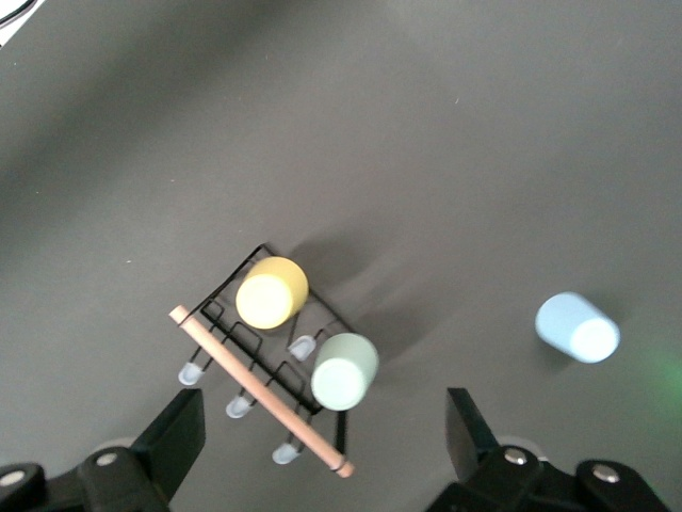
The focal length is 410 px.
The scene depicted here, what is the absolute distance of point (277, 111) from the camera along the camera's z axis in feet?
1.74

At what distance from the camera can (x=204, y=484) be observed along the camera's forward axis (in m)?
0.63

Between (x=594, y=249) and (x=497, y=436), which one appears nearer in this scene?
(x=594, y=249)

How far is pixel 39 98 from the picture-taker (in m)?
0.53

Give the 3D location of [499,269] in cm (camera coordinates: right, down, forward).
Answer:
(21.5, 1.6, 57.0)

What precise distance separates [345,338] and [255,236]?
18.8cm

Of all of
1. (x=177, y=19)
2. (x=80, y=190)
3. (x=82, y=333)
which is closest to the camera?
(x=177, y=19)

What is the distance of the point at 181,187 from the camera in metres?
0.55

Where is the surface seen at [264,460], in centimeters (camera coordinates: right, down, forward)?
(-12.0, 30.8, 62.3)

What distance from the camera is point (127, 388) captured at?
0.60 meters

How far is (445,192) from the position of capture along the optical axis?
0.55 m

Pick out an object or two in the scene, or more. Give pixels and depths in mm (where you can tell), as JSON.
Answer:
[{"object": "pale blue cup", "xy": [577, 328], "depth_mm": 503}, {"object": "green cup", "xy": [343, 371], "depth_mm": 430}, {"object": "holder", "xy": [317, 408]}, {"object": "yellow cup", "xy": [271, 293], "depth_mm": 419}]

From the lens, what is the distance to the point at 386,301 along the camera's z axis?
57.8 centimetres

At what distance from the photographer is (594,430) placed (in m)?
0.61

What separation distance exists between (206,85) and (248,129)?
7.6cm

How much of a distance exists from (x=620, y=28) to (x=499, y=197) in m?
0.25

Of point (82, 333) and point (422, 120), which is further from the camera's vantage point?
point (82, 333)

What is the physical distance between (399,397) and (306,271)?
9.09 inches
